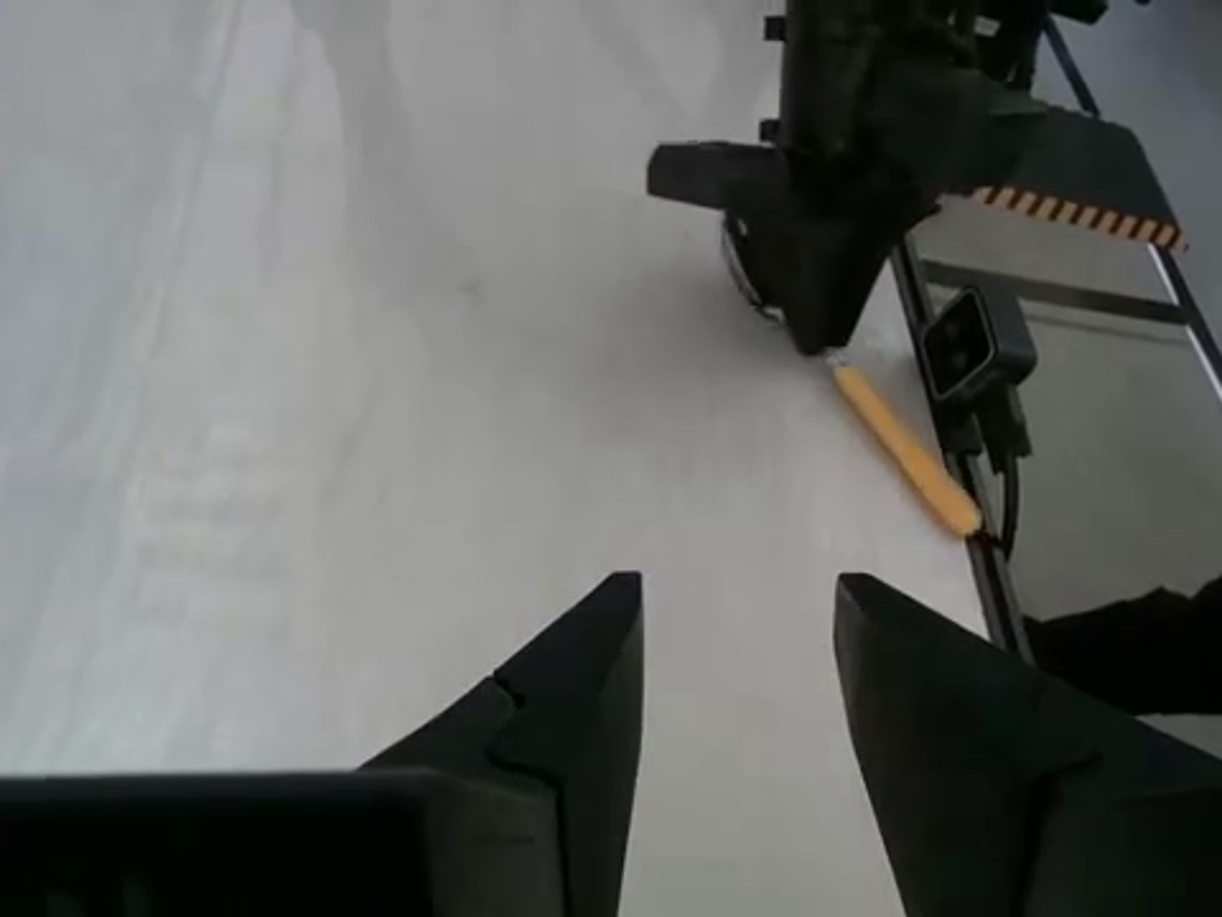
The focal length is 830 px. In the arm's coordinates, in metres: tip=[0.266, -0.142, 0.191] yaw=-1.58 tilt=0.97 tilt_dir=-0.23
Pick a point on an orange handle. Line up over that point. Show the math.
Orange handle: at (907, 452)
Spot straight below the gripper: (512, 853)
Offset right in the image ≈ 0.167 m
Offset up in the image ≈ 0.181 m
Image right, in the arm's axes = (cos(yaw), sin(yaw)) = (cos(-1.58), sin(-1.58)) = (-0.009, -1.000)
Image up, in the arm's axes = (-sin(yaw), cos(yaw)) = (1.000, -0.009)
Move = offset right × image right + offset up × image up = 0.167 × (-0.009, -1.000) + 0.181 × (1.000, -0.009) = (0.179, -0.169) m
Goal = tip + move = (0.266, -0.142) + (0.179, -0.169) = (0.445, -0.311) m
Distance to move = √(0.179² + (-0.169)²) = 0.246 m
Lined up to begin with (within 0.02 m)? 0.246 ≥ 0.02, so no
